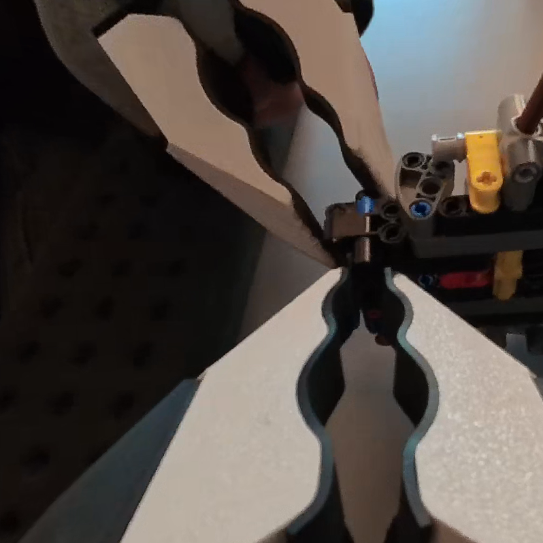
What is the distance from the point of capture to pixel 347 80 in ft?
0.548

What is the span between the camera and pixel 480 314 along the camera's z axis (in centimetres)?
15.5

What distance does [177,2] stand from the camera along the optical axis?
0.204 meters

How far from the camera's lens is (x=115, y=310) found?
9.00 inches
